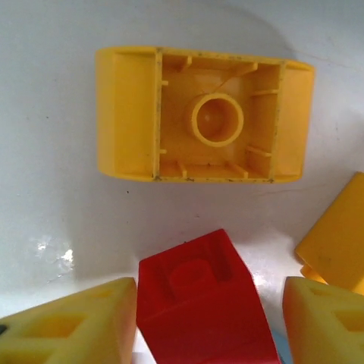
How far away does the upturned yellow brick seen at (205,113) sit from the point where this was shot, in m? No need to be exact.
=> about 0.08 m
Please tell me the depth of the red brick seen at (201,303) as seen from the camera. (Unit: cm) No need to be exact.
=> about 7 cm
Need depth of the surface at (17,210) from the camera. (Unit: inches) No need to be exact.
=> about 4 in
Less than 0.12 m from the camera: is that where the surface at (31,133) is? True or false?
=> true
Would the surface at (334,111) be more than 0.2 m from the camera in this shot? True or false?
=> false
